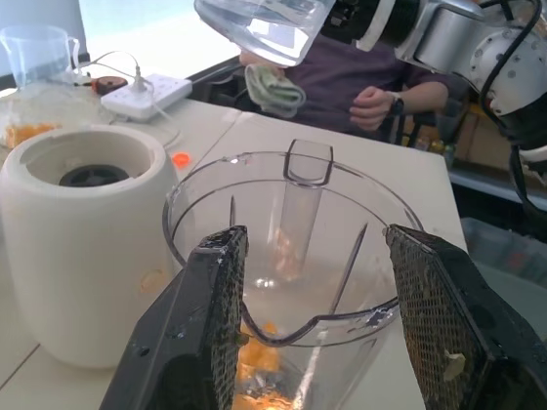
Point 438,91 is at a depth of 98.4 cm.
From where the picture was taken, point 435,385 is about 7.2 cm away.
Looking at point 437,26 and point 203,158, the one further back is point 203,158.
